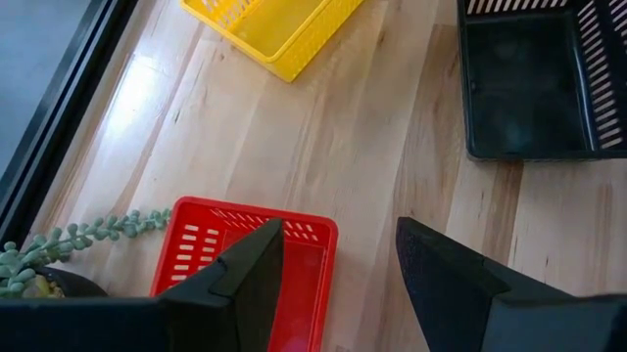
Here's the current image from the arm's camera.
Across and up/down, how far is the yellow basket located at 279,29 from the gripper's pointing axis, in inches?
It's 1.8 inches to the left and 3.4 inches up in the gripper's frame.
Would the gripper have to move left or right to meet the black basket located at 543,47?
The answer is right.
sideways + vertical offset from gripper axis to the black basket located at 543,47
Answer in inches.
The sideways and vertical offset from the gripper's axis to the black basket located at 543,47 is 6.9 inches to the right and 2.7 inches up.
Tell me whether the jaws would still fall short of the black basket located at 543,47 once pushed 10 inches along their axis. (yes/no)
no
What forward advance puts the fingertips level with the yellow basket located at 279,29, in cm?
About 24.4 centimeters along the axis.
